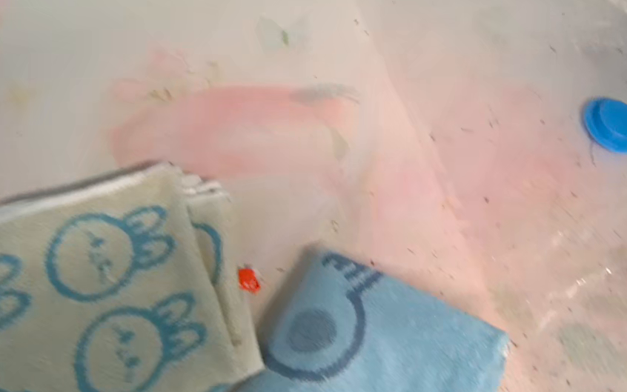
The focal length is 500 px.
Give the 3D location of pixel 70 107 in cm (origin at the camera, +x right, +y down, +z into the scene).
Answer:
(-16.4, -5.7, 37.9)

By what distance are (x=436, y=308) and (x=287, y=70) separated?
0.214 meters

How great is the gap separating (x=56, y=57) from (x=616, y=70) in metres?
0.466

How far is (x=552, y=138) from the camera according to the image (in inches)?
15.17

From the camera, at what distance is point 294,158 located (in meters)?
0.367

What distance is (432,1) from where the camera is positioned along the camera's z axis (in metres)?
0.448

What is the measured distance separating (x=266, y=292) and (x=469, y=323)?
5.03 inches

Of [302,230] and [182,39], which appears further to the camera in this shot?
[182,39]

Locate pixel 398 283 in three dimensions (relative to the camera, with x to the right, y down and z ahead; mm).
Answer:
(53, 50, 297)

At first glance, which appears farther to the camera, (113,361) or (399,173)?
(399,173)

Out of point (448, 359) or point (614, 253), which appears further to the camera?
point (614, 253)

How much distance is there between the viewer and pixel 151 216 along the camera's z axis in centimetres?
32.4

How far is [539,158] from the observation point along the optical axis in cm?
37.7

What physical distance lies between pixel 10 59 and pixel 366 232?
0.280m

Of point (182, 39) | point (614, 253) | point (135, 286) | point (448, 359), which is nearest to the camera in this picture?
point (448, 359)

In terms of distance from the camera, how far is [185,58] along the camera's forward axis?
403 millimetres

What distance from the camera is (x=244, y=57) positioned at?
1.331 ft

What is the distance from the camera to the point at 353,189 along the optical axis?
35.8 cm

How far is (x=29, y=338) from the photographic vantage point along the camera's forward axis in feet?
0.946

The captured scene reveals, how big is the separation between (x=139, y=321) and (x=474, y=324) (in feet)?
0.617

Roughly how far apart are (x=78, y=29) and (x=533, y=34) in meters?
0.380

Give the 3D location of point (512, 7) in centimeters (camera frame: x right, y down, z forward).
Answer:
(19.2, -16.8, 45.2)

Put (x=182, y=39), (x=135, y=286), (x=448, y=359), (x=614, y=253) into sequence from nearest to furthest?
(x=448, y=359) → (x=135, y=286) → (x=614, y=253) → (x=182, y=39)
